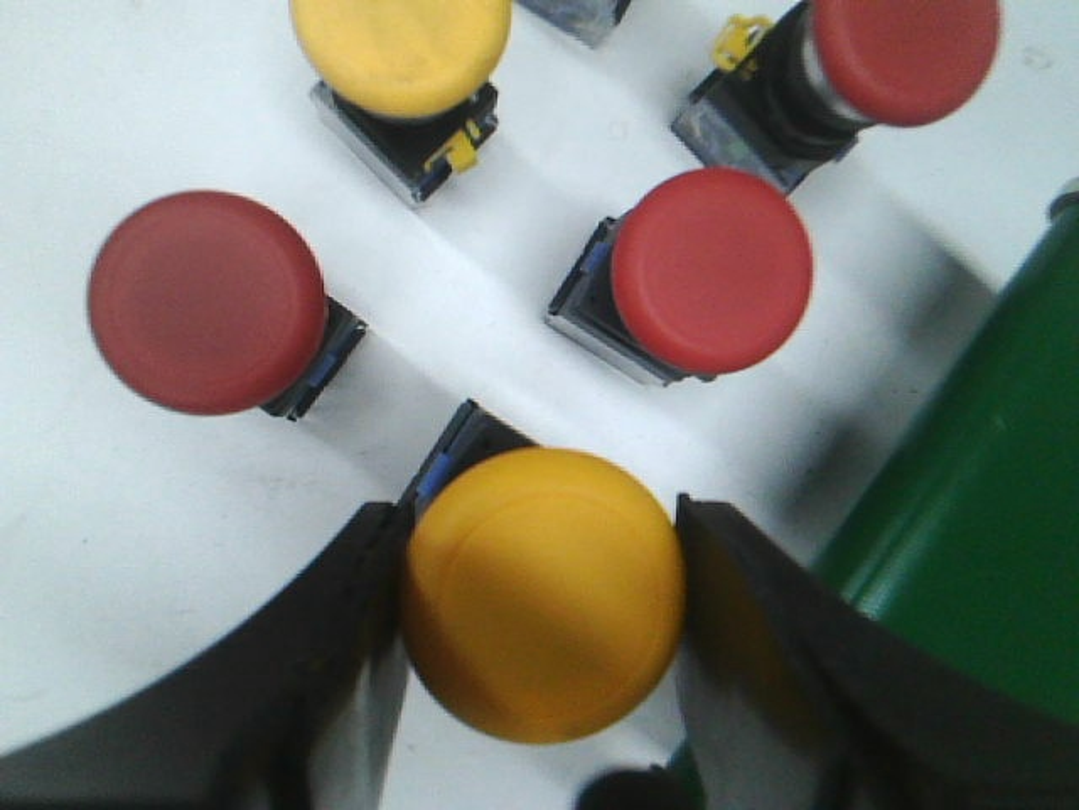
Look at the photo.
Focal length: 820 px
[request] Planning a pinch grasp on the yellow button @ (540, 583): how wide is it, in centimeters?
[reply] The yellow button @ (540, 583) is roughly 3.9 cm across.
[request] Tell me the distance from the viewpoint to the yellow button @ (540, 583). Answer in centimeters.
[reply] The depth of the yellow button @ (540, 583) is 10.8 cm.
